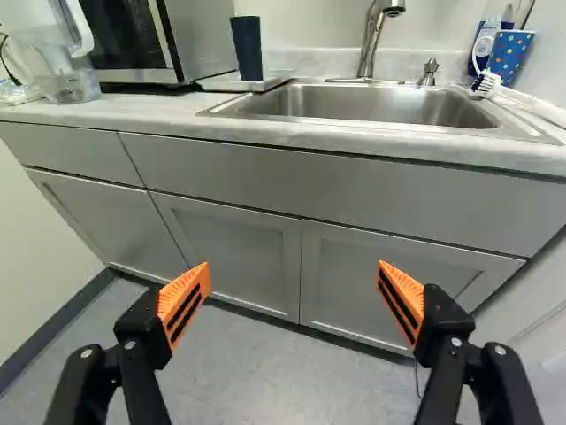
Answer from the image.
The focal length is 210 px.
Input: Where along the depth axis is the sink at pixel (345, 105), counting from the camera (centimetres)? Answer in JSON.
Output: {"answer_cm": 73.5}
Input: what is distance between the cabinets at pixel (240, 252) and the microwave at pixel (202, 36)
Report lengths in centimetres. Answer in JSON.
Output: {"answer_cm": 65.8}
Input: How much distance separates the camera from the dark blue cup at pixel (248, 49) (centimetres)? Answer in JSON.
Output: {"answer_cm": 62.3}
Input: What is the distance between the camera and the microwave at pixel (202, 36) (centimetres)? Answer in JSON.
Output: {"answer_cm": 62.1}
